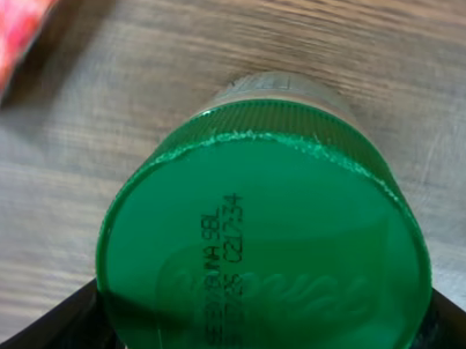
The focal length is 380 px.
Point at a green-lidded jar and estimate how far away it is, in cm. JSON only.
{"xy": [261, 253], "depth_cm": 7.0}
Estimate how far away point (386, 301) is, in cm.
7.1
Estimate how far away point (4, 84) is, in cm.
12.6
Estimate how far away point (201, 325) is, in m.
0.07
